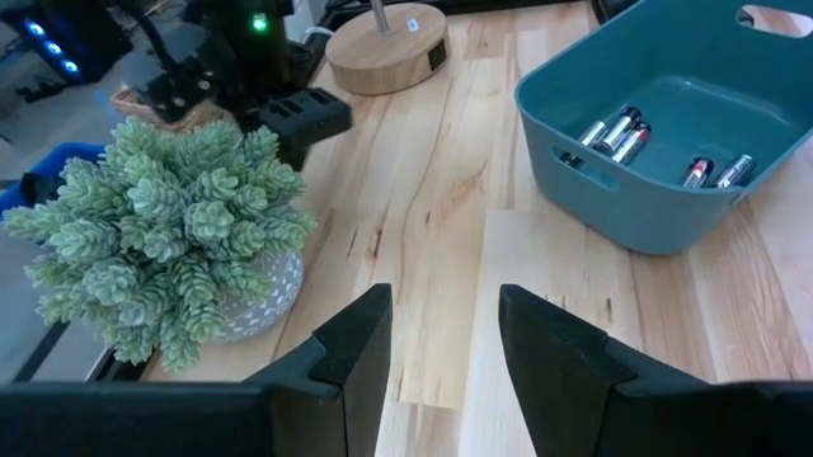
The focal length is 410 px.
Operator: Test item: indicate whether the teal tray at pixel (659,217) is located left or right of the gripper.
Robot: right
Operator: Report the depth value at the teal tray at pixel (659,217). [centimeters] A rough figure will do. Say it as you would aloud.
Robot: twenty-two centimetres
